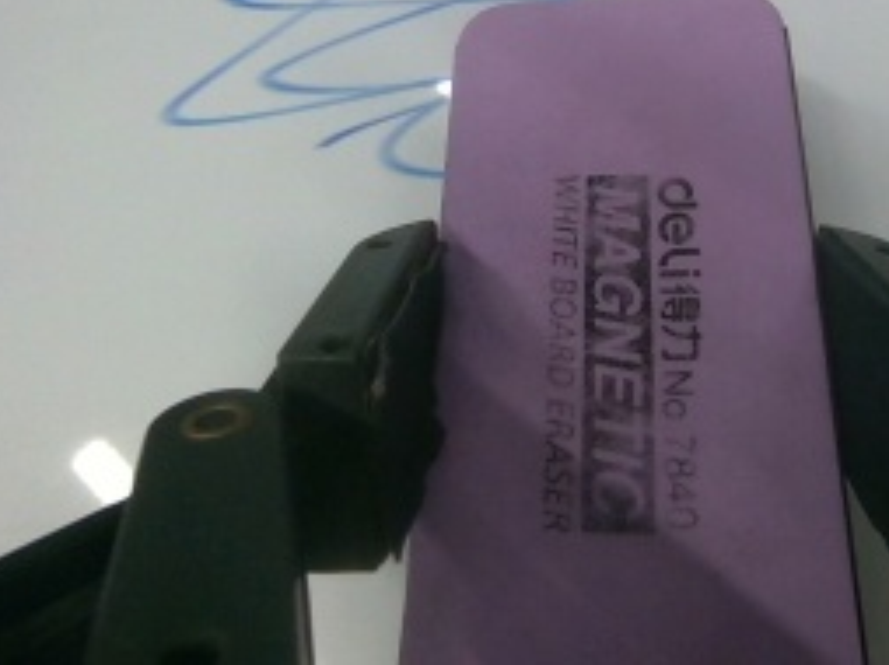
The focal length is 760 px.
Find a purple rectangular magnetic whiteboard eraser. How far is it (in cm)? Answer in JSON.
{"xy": [628, 537], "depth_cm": 7.6}
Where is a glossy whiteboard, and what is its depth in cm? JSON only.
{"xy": [138, 12], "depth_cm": 17.0}
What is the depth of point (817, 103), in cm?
13.8
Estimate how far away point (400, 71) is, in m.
0.153
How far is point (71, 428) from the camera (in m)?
0.132
